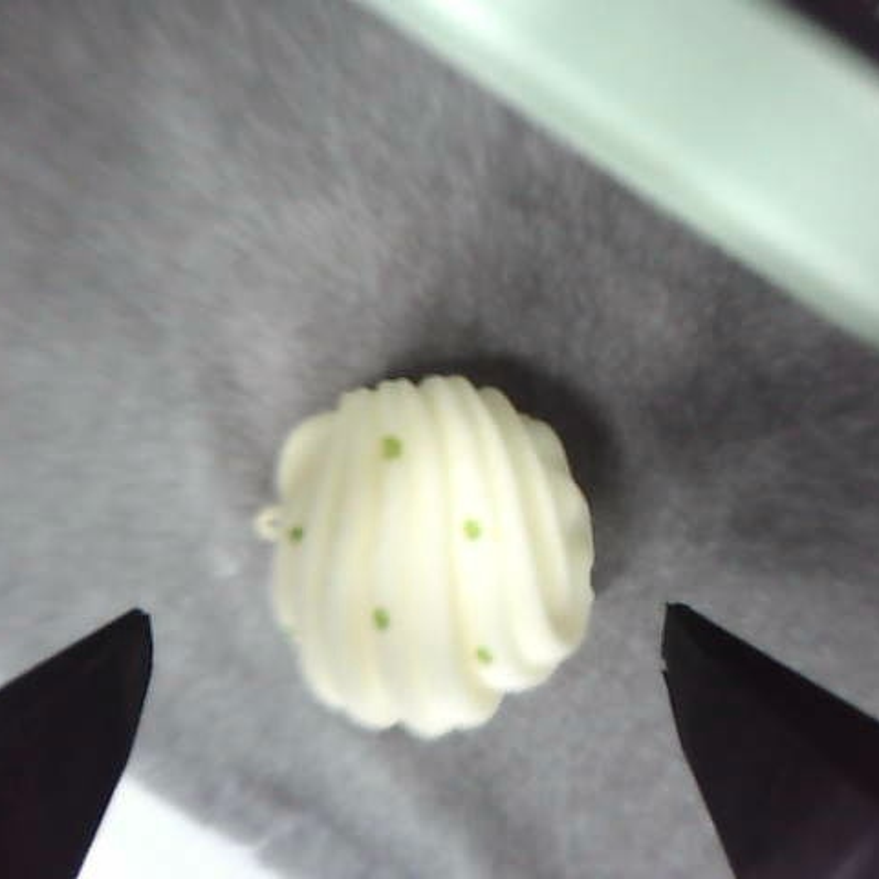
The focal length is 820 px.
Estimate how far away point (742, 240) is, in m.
0.090
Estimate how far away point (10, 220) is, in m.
0.152
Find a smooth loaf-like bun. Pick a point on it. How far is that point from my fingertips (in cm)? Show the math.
Where the fingertips would meet: pixel (411, 635), depth ≈ 12.3 cm
Smooth loaf-like bun: pixel (429, 526), depth ≈ 11.8 cm
Ahead = object depth − fingertip depth = 11.8 − 12.3 = -0.5 cm
Right of the fingertips ≈ 0.3 cm
Down from the fingertips ≈ -1.7 cm
Distance = √(ahead² + right² + down²) = √((-0.5)² + 0.3² + (-1.7)²) = 1.8 cm
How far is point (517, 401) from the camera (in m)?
0.144
